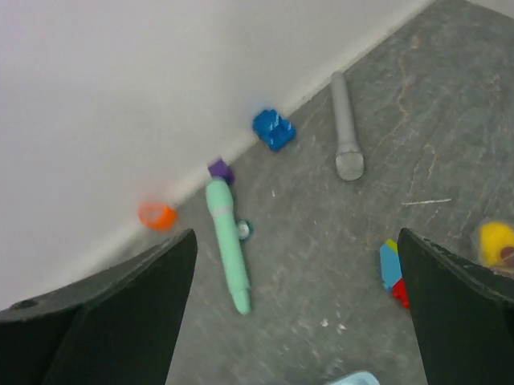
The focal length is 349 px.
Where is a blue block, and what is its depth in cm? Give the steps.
Pixel: (273, 129)
Opposite edges: (261, 139), (283, 118)
Apparent span = √((283 - 261)² + (139 - 118)²) = 30 px
True span ≈ 5.6 cm
Distance from the camera = focal length · true span / apparent span = 349 · 5.6 / 30 = 65.1 cm
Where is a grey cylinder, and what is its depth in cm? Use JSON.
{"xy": [345, 129], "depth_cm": 58.0}
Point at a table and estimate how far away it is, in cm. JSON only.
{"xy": [479, 104], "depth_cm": 56.6}
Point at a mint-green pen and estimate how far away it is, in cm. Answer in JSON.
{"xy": [229, 241], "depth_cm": 55.4}
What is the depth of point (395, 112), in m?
0.609
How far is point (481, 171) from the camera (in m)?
0.515
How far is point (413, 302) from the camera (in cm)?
12.9
